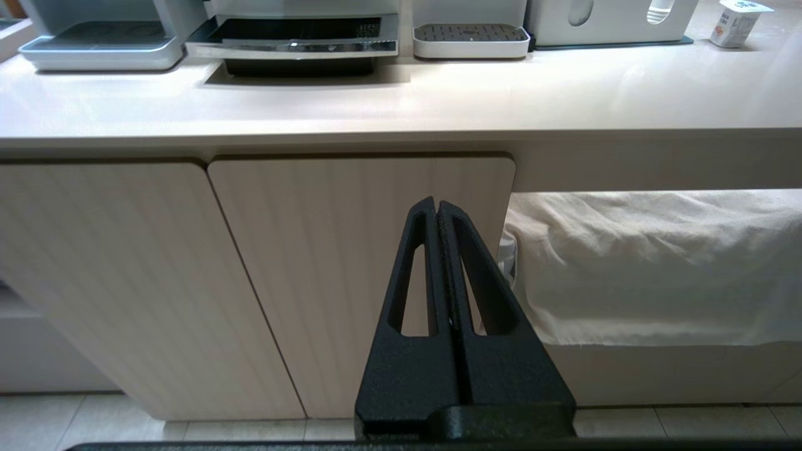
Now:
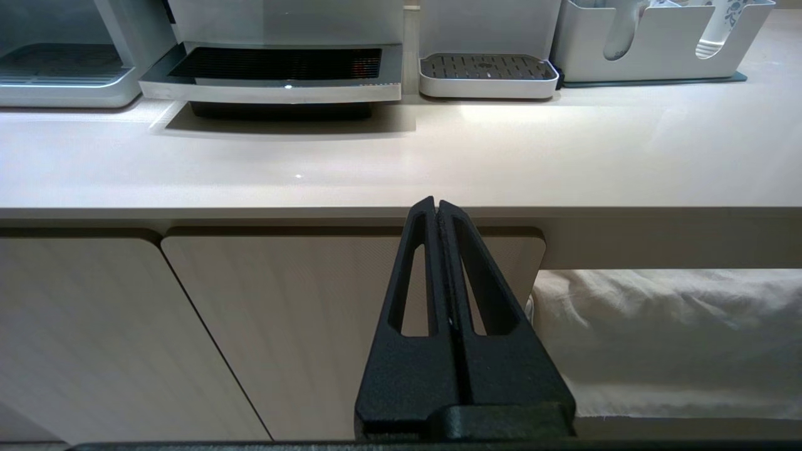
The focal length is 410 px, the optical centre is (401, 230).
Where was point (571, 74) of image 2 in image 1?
[542, 39]
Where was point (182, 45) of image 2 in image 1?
[214, 18]
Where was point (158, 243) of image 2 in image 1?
[205, 167]
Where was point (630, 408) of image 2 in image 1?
[604, 338]
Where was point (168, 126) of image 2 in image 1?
[207, 82]
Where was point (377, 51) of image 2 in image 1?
[378, 19]
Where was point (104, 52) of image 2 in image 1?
[147, 26]
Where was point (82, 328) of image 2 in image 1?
[136, 253]
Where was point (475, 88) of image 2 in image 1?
[459, 50]
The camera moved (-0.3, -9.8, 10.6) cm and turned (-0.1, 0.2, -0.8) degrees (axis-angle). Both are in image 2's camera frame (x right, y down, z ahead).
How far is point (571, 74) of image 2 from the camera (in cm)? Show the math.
Match in image 1: (542, 39)
Lens distortion: small
With the camera's turn undone = (542, 39) rotated by (0.1, -0.2, 0.8) degrees = (543, 40)
Disparity in y = 40 − 74 = -34 px
Pixels from centre = 40 − 230 = -190 px
Depth = (focal length × move down − pixels from centre × move ahead) ÷ disparity = (410 × (-9.8) − (-190) × 10.6) ÷ (-34) = (-4018 − (-2014)) ÷ (-34) = -2004 ÷ (-34) = 58.9 cm
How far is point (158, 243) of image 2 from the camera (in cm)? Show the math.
Match in image 1: (205, 167)
Lens distortion: small
With the camera's turn undone = (205, 167) rotated by (0.1, -0.2, 0.8) degrees = (204, 163)
Disparity in y = 163 − 243 = -80 px
Pixels from centre = 163 − 230 = -67 px
Depth = (focal length × move down − pixels from centre × move ahead) ÷ disparity = (410 × (-9.8) − (-67) × 10.6) ÷ (-80) = (-4018 − (-710.2)) ÷ (-80) = -3307.8 ÷ (-80) = 41.3 cm
